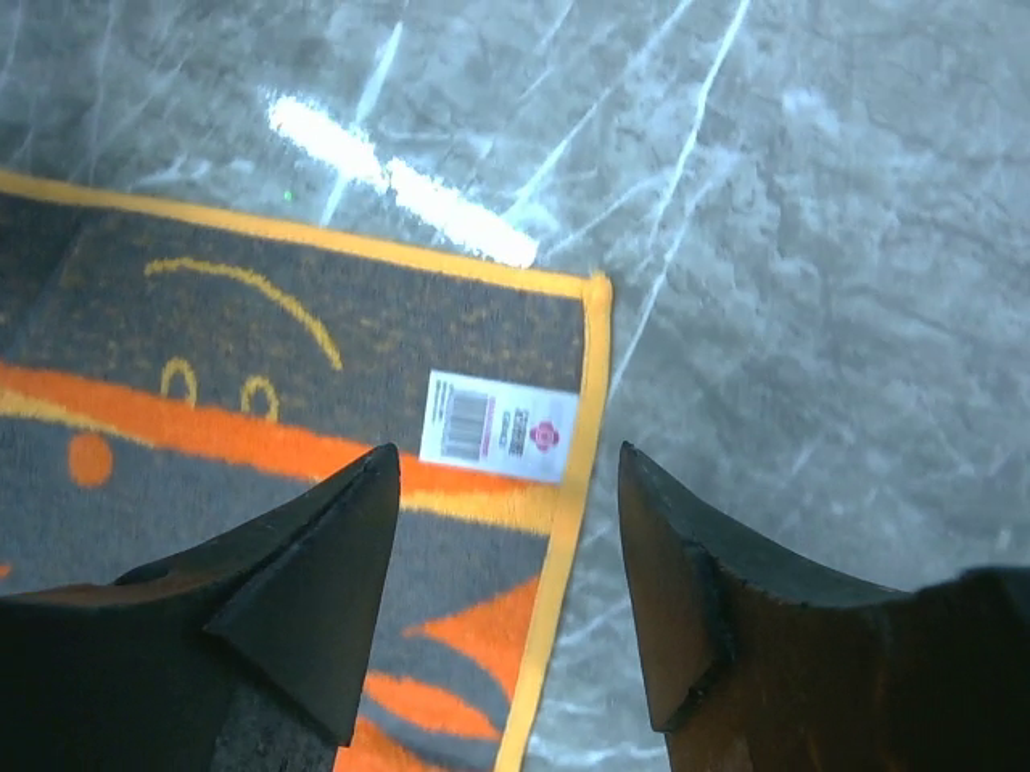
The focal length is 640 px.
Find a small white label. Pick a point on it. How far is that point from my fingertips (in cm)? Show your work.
Where the fingertips would meet: at (504, 461), depth ≈ 14.9 cm
Small white label: at (499, 427), depth ≈ 21.0 cm
Ahead = object depth − fingertip depth = 21.0 − 14.9 = 6.1 cm
Right of the fingertips ≈ -0.4 cm
Down from the fingertips ≈ -0.4 cm
Total distance = √(ahead² + right² + down²) = √(6.1² + (-0.4)² + (-0.4)²) = 6.1 cm
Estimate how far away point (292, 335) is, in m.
0.213
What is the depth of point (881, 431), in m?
0.197
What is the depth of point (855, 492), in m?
0.200
